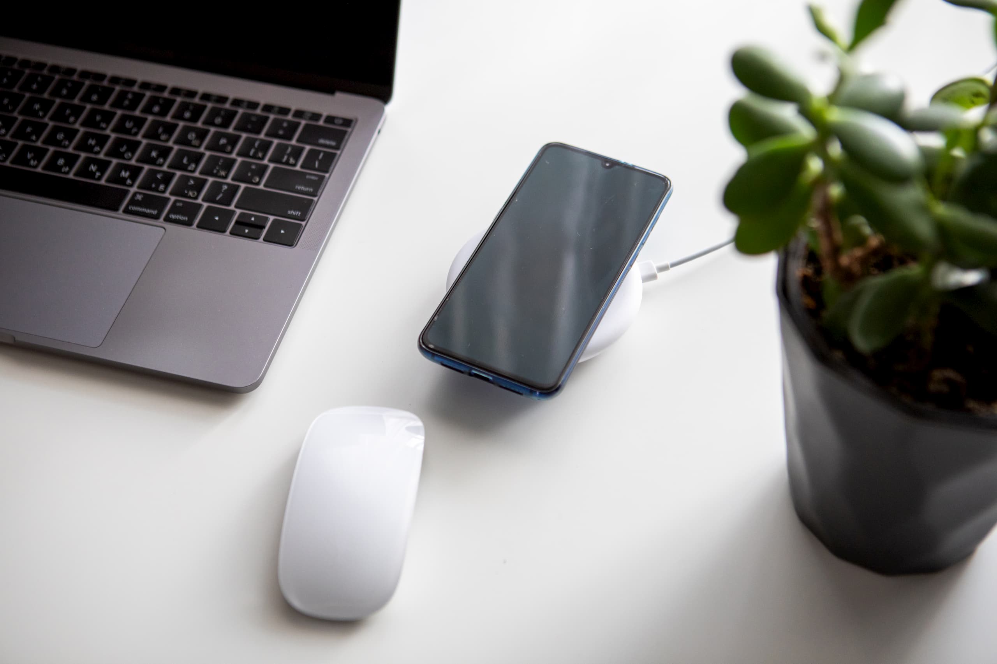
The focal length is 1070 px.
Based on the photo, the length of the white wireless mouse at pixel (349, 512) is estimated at 10 cm.
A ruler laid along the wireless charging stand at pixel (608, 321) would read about 10 cm.
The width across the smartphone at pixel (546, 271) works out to 7 cm.
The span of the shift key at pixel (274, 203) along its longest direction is 4 cm.
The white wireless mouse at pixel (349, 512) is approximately 6 cm in width.
